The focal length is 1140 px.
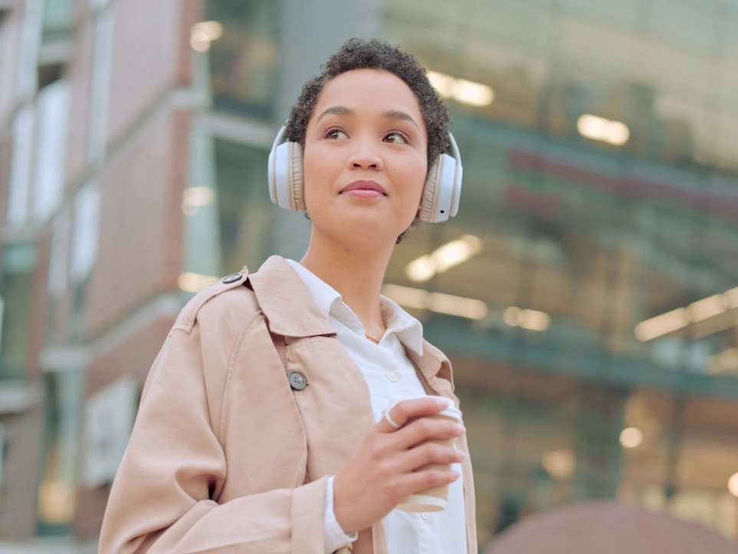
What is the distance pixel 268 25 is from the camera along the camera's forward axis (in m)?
17.4

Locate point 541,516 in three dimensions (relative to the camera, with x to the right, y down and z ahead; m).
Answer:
(2.34, 3.25, 15.53)

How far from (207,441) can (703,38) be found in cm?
2161

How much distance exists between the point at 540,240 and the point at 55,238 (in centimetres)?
904

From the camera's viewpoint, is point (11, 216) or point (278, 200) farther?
point (11, 216)

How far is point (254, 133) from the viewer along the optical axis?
1697 centimetres

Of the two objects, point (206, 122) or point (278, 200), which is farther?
point (206, 122)

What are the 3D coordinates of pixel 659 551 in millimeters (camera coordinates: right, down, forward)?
(3417, 3227, 13471)

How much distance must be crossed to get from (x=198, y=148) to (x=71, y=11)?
8037 millimetres

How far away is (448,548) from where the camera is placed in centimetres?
182

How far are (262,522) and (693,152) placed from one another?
2083cm

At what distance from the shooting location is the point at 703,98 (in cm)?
2154

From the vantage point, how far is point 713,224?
69.9ft

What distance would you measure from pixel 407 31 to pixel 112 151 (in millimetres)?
5224

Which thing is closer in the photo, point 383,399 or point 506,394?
point 383,399

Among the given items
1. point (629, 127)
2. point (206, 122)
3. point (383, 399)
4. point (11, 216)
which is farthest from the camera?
point (11, 216)

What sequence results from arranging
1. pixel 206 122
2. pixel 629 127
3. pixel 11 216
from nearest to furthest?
pixel 206 122, pixel 629 127, pixel 11 216

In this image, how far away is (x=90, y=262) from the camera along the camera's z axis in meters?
19.5

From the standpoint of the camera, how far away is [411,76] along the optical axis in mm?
2027

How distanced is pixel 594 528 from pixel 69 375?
976cm

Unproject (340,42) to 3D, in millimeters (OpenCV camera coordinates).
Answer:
(-435, -3533, 17265)

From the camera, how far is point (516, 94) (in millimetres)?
19142

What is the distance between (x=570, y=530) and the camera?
14502 millimetres
